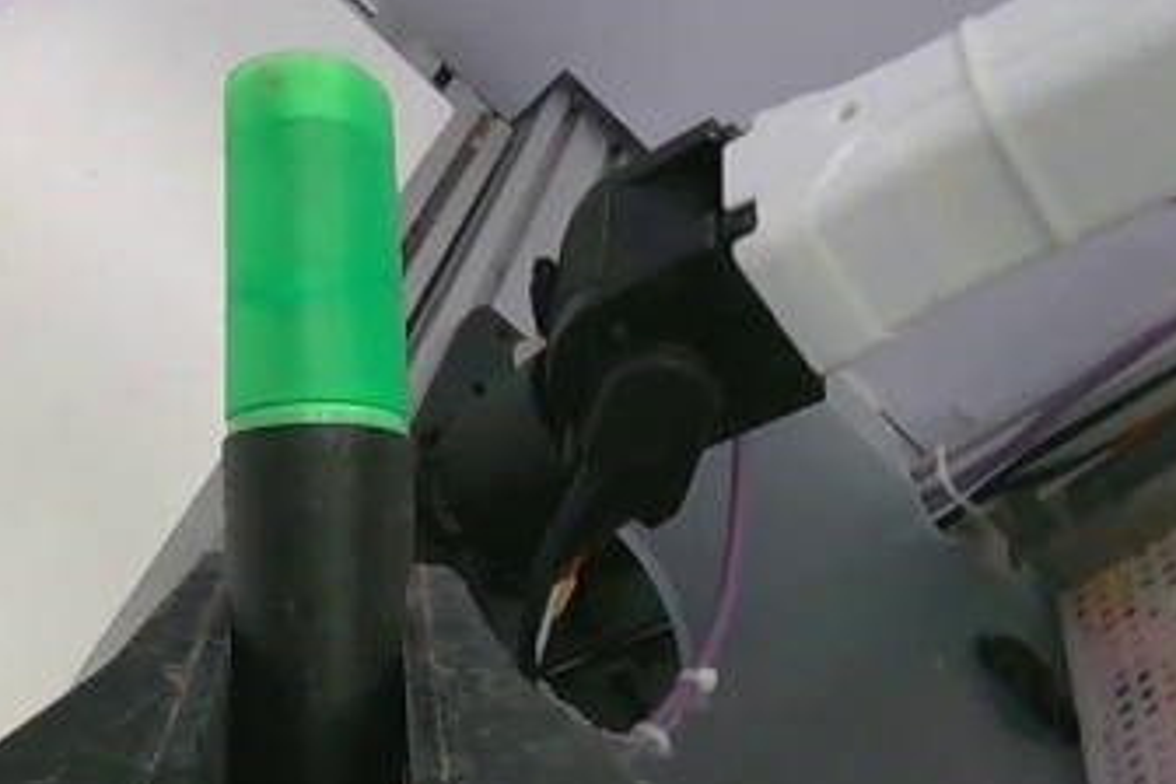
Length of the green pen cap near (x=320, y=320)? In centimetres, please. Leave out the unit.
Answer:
3.3
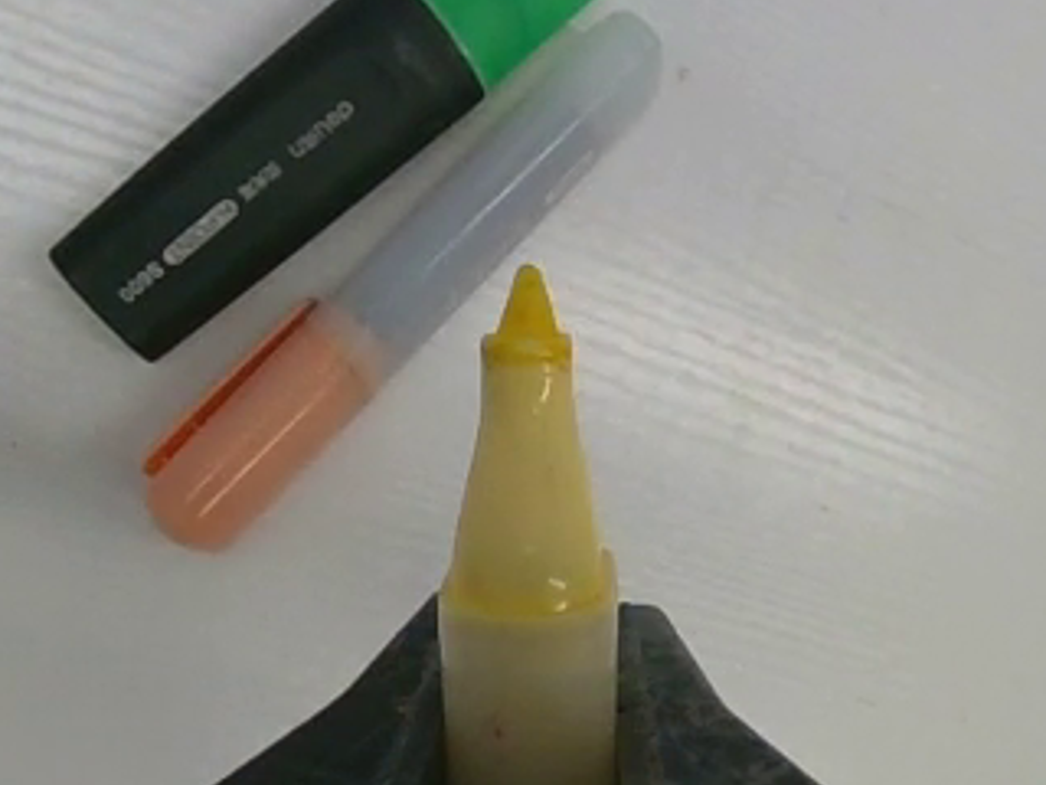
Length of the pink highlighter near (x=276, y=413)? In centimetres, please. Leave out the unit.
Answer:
11.7
